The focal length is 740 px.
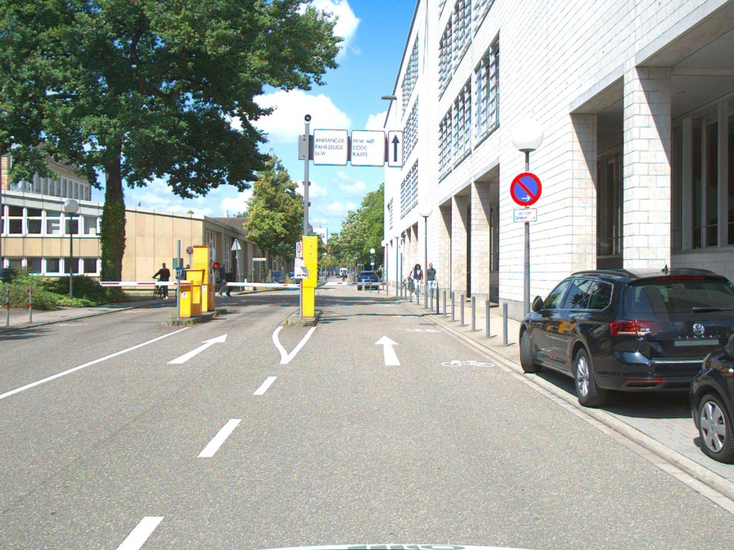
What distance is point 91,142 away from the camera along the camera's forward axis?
27625 mm

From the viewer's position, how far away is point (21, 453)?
20.0 feet

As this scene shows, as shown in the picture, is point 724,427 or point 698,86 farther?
point 698,86

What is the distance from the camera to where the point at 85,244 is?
162 ft

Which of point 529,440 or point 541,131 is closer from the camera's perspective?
point 529,440

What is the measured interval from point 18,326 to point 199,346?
778 centimetres

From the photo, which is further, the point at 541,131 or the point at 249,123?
the point at 249,123

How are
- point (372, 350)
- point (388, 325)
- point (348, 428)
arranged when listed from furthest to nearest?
point (388, 325)
point (372, 350)
point (348, 428)

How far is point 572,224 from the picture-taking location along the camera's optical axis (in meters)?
16.7

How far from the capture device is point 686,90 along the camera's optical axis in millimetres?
14520

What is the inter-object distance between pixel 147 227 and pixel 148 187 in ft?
37.0

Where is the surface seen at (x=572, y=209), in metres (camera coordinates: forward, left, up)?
(16.70, -4.64, 1.41)

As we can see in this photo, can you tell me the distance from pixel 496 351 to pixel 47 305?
17829 mm

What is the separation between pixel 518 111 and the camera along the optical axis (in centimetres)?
2169

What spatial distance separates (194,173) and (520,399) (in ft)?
99.5

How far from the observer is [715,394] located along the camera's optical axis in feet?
20.0

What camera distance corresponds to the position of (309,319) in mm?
20397

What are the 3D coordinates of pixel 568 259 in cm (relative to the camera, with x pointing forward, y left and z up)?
(1675, -456, 34)

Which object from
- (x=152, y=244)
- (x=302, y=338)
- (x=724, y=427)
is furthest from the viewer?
(x=152, y=244)

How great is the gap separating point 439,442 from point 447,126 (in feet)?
103

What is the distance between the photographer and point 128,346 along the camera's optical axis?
48.1ft

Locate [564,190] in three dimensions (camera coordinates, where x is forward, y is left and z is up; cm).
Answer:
(1711, -455, 185)

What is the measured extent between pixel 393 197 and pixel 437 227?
1438 inches
